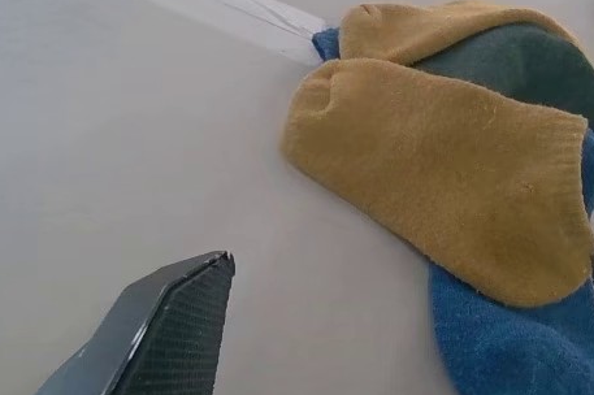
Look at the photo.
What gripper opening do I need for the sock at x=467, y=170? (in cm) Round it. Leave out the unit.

8

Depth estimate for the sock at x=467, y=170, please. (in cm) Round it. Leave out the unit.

23

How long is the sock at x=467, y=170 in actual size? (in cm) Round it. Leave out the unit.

15

